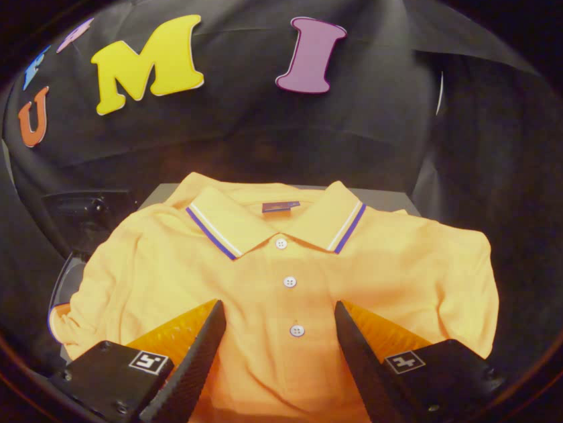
which nearer the collar near [277, 225] or the orange polo shirt near [384, 275]: the orange polo shirt
the small square marker near [148, 362] z-depth: 5.2 cm
distance from camera to the spot at pixel [240, 135]: 57.4 cm
